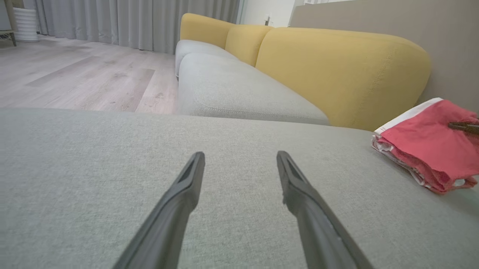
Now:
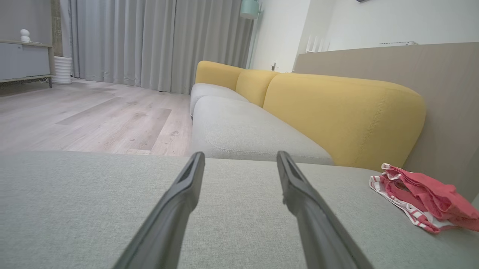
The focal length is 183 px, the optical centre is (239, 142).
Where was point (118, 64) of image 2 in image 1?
[90, 18]
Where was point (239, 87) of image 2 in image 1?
[228, 45]
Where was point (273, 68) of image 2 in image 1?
[267, 23]
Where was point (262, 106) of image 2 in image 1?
[254, 65]
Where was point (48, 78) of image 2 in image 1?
[11, 35]
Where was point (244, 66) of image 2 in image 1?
[234, 21]
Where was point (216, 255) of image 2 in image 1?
[208, 223]
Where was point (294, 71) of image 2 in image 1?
[290, 25]
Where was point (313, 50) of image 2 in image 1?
[312, 1]
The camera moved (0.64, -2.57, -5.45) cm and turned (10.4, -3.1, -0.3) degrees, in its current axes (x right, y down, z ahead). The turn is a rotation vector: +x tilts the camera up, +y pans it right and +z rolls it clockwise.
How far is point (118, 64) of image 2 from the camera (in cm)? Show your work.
Match in image 1: (90, 18)
Lens distortion: too large to triangulate
Estimated depth ≈ 305.7 cm
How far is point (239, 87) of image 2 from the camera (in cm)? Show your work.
Match in image 1: (228, 45)
Lens distortion: small
Without the rotation = (228, 45) rotated by (-10.4, 3.1, 0.3) degrees = (239, 84)
Disparity in y = 84 − 87 = -3 px, too small to triangulate
Estimated depth ≈ 255.9 cm
